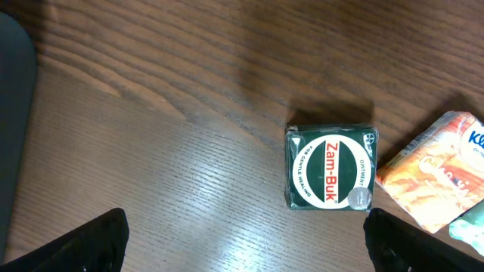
I'd like to know the width of the green Zam-Buk box.
A: 2.9 cm B: 6.2 cm
B: 6.2 cm
How far off is the green Zam-Buk box at (330,150) from the orange packet at (431,178)?
A: 4.0 cm B: 21.7 cm C: 12.4 cm D: 7.1 cm
D: 7.1 cm
camera to the green Zam-Buk box distance pls
A: 24.5 cm B: 34.9 cm C: 49.6 cm D: 17.2 cm
D: 17.2 cm
